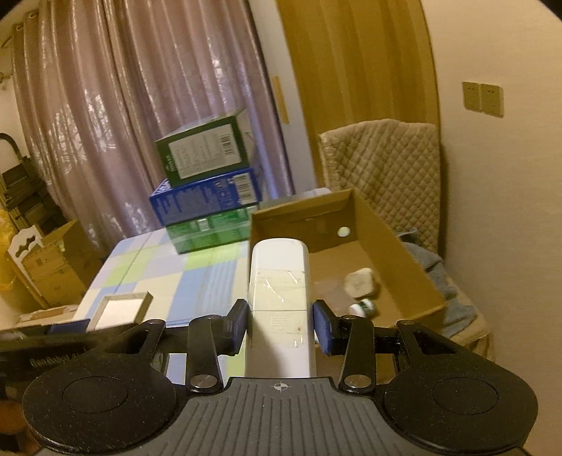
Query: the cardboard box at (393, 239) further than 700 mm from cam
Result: no
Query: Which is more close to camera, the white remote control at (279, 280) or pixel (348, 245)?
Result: the white remote control at (279, 280)
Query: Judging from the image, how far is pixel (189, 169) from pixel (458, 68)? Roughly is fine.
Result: 85 cm
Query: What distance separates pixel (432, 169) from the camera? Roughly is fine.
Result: 76 cm
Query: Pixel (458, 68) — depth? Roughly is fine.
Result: 54 cm
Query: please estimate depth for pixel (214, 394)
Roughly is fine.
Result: 5 cm
